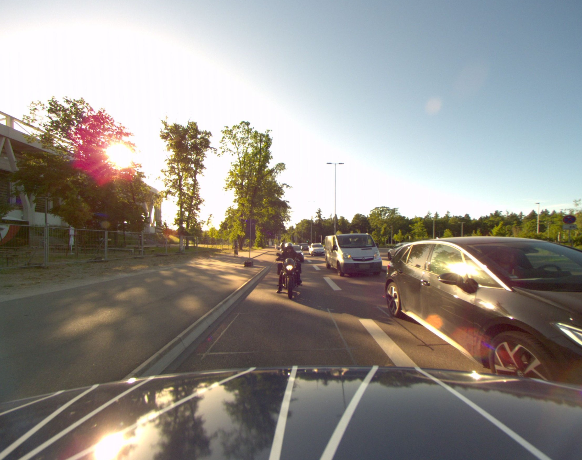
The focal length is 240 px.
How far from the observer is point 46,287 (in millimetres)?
7820

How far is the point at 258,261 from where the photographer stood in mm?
21419

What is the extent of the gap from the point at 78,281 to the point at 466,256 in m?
12.1

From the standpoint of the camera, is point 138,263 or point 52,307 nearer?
point 52,307

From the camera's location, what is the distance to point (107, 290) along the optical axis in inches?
297

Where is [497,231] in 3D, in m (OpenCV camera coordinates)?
(43.93, 0.29, 49.88)

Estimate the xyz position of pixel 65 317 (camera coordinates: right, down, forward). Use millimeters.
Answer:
(-4602, 1805, 4848)

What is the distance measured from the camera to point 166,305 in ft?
19.3

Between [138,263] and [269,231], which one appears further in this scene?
[269,231]

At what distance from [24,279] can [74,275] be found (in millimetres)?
1442

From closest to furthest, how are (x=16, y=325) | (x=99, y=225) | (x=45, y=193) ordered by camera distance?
(x=16, y=325)
(x=45, y=193)
(x=99, y=225)

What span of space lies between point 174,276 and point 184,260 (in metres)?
8.54

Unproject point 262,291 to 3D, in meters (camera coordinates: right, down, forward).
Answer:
(-1.01, 2.22, 8.55)

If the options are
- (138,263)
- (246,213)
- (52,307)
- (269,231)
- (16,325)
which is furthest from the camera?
(269,231)

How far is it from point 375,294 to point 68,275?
12.5 m

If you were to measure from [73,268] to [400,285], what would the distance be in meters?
15.8

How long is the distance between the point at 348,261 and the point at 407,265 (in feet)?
18.9

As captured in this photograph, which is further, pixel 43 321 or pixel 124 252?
pixel 124 252

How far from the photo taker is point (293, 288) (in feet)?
22.6

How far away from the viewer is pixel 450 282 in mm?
3616

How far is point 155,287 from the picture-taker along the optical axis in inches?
323

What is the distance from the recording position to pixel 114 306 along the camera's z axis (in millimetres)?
5764

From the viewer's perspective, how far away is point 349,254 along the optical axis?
1036 cm
